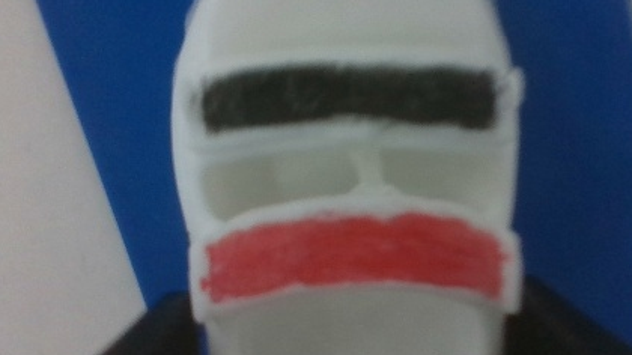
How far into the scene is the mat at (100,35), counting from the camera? approximately 12 cm
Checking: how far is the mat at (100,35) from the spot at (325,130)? approximately 5 cm
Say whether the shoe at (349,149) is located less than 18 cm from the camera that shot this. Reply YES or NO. YES
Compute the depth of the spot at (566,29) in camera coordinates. approximately 12 cm
